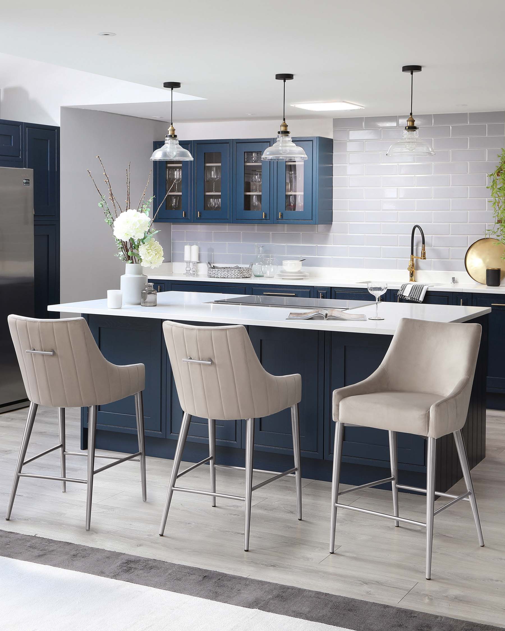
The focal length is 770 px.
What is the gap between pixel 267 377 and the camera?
11.5 feet

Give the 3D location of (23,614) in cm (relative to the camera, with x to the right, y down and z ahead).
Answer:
(-83, 108, 276)

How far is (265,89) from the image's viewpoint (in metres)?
5.52

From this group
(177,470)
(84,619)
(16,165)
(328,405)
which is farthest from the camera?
(16,165)

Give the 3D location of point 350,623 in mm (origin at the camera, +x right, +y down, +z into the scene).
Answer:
(344, 1083, 2695)

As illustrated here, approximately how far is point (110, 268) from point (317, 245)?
1970 millimetres

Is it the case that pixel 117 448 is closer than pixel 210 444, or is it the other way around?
pixel 210 444

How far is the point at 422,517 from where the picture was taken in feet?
12.5

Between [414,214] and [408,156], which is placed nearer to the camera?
[408,156]

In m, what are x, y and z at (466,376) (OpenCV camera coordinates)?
(0.94, 0.27, 3.38)

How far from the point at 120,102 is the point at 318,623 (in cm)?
485

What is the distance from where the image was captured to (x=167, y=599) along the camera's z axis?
2869 millimetres

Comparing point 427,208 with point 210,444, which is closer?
point 210,444

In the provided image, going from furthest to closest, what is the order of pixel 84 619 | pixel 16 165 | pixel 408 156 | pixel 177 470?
pixel 16 165 > pixel 408 156 > pixel 177 470 > pixel 84 619

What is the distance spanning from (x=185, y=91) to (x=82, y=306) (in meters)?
2.01

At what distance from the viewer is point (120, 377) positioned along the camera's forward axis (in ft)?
12.5

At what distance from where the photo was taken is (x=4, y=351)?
5797mm

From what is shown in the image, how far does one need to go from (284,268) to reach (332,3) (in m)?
4.01

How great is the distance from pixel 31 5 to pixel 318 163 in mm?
3854

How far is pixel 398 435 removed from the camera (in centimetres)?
402

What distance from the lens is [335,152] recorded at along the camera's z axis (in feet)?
23.5

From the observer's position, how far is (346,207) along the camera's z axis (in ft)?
23.5

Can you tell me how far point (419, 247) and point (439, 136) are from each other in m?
0.99
